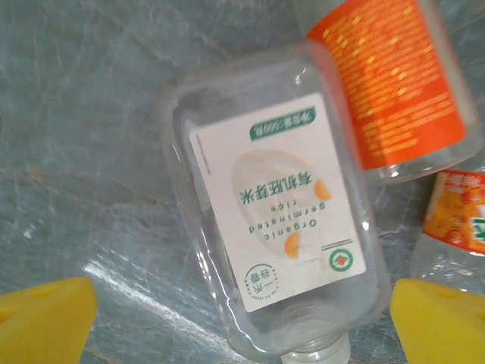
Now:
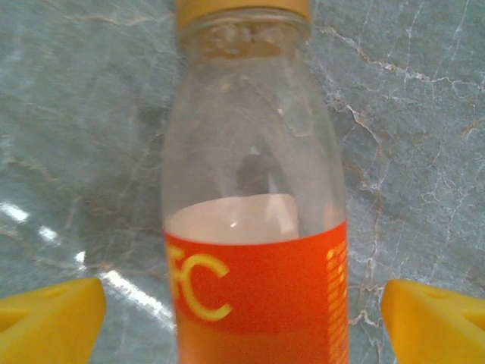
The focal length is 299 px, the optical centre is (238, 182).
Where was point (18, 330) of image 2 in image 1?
on the gripper
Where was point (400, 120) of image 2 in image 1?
[242, 38]
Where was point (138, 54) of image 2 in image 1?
[33, 14]
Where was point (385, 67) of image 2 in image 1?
[220, 0]
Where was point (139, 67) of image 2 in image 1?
[35, 23]
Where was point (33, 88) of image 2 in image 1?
out of view
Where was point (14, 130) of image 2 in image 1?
out of view
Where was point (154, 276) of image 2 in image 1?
[67, 174]
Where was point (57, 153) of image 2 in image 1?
out of view
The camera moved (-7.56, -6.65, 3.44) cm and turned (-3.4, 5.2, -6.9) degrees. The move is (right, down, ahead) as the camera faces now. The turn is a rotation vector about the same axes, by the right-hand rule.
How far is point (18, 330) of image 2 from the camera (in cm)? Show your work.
In image 1: it moves with the camera, so can't triangulate
Depth by eye ≈ 6.2 cm
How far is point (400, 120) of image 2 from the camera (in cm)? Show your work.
In image 1: (242, 38)
Lens distortion: small
With the camera's turn undone = (242, 38) rotated by (3.4, -5.2, 6.9) degrees = (234, 15)
Shift in x = 234 − 400 = -166 px
Pixels from centre = 234 − 238 = -4 px
Depth = (focal length × move right − pixels from centre × move ahead) / shift = (299 × (-7.56) − (-4) × 3.44) / (-166) = (-2260.44 − (-13.76)) / (-166) = -2246.68 / (-166) = 13.5 cm
